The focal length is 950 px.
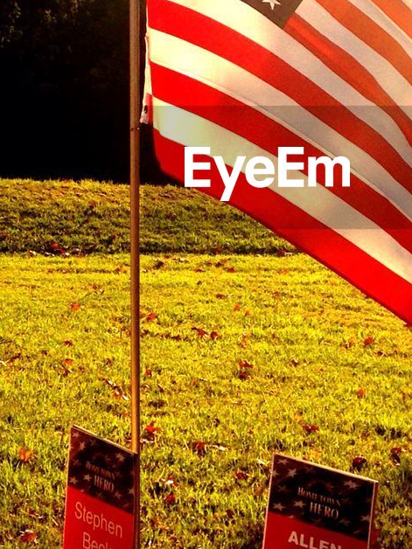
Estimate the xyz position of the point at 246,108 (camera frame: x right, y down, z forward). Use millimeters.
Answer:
(129, -534, 3037)

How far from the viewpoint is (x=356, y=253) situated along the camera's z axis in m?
3.03

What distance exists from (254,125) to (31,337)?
4.89 m

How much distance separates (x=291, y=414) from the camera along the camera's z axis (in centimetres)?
611

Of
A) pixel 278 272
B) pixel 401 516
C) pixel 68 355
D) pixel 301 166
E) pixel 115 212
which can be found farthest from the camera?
pixel 115 212

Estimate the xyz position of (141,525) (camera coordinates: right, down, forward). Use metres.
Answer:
(-0.30, 1.19, 4.73)

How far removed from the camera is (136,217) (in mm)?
3407

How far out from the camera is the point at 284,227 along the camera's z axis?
296 cm

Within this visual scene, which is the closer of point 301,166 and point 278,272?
point 301,166

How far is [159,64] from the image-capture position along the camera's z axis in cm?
308

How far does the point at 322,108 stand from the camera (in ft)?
10.1

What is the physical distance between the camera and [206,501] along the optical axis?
4918mm

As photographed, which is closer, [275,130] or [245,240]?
[275,130]

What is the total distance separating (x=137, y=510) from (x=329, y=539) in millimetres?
601

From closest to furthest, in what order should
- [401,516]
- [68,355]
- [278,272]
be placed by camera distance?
1. [401,516]
2. [68,355]
3. [278,272]

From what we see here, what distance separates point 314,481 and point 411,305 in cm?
63

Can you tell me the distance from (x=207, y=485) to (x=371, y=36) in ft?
8.97

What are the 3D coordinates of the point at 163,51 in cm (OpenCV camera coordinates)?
(-14, -73, 307)

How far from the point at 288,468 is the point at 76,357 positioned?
438 centimetres

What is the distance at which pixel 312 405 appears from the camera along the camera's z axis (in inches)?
247

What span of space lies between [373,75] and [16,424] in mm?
3504

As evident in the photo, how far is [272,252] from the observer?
1132cm

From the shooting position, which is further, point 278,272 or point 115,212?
point 115,212
